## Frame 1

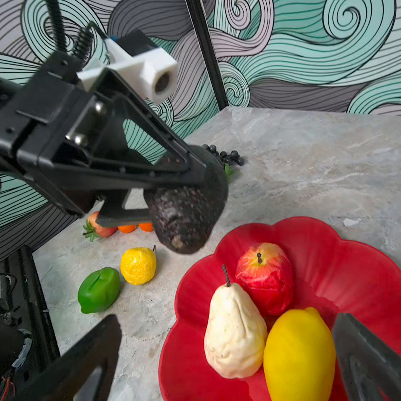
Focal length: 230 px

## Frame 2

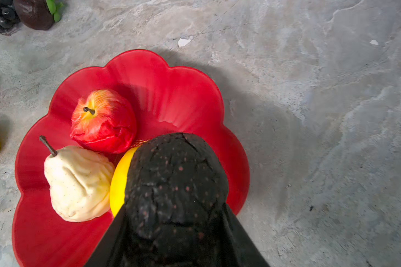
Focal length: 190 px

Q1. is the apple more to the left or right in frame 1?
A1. Right.

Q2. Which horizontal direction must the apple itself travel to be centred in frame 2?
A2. Right.

